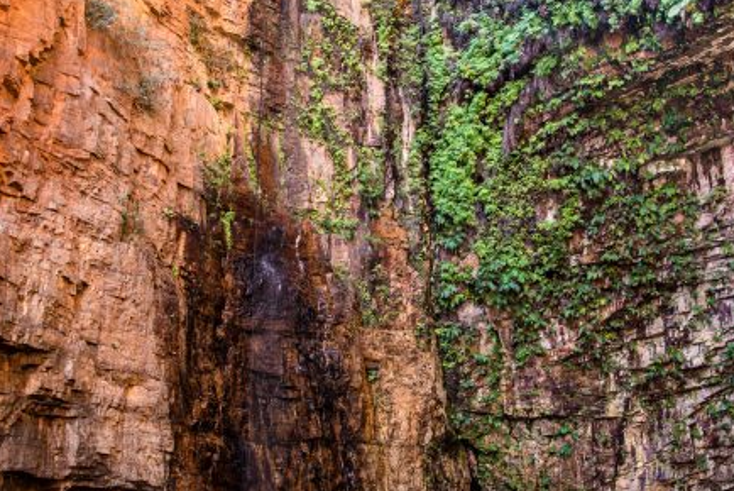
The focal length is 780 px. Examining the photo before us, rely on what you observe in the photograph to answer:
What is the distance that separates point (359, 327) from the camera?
21940 mm

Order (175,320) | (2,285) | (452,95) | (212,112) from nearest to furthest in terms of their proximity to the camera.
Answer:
(2,285) → (175,320) → (212,112) → (452,95)

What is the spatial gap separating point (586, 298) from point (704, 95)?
6531 mm

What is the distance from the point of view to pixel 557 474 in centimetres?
2208

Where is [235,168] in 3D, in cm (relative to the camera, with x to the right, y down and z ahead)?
(-360, -210, 2146)

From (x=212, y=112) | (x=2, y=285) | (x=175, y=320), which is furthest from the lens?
(x=212, y=112)

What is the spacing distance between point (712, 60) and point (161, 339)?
16097 millimetres

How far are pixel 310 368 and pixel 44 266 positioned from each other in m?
7.50

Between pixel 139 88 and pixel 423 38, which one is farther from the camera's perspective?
pixel 423 38

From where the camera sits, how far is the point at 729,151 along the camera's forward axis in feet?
71.6

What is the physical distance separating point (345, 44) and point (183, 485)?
1478 cm

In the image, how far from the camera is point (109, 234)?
666 inches

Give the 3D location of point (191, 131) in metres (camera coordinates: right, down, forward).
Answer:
(-4.55, -2.96, 20.33)

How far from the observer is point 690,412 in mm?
21235

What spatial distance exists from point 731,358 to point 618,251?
415cm

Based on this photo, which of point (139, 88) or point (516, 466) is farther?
point (516, 466)

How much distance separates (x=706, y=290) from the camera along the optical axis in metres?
21.5

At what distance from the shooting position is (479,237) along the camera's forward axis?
24190 millimetres

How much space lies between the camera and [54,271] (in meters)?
15.6

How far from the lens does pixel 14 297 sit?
14.7m

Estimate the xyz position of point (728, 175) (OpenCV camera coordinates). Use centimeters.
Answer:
(996, -193, 2167)

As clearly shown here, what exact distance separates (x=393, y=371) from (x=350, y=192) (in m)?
5.52

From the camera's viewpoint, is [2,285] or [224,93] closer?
[2,285]
